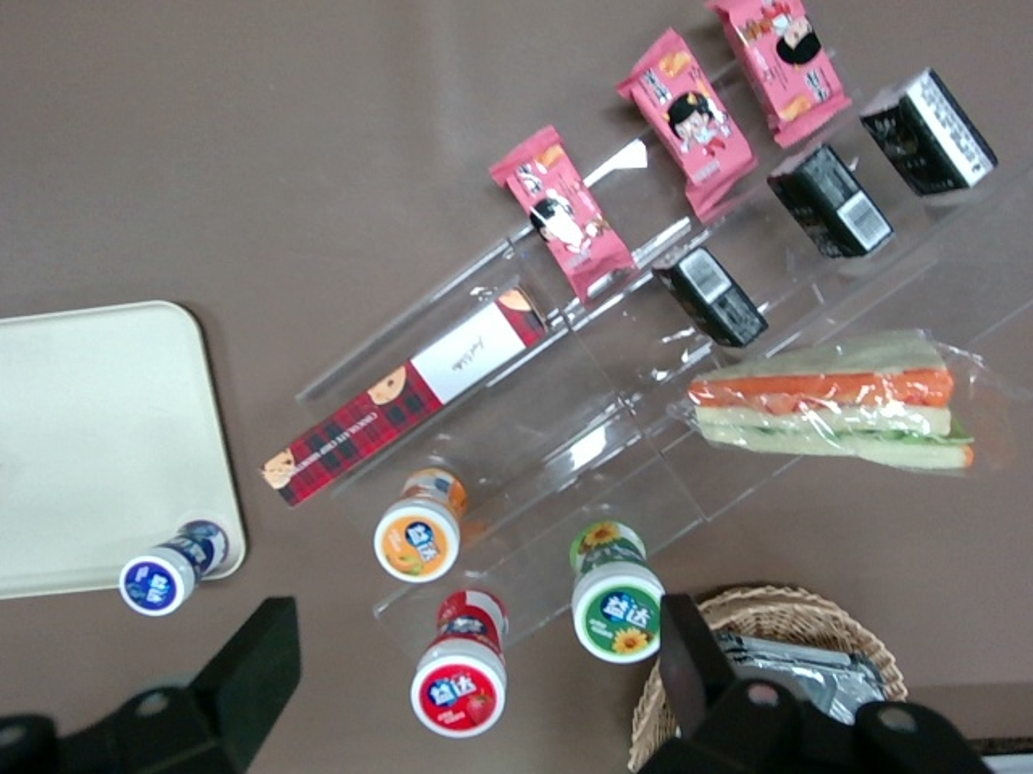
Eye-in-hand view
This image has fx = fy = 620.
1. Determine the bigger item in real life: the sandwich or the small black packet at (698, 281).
The sandwich
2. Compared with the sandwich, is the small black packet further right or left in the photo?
Left
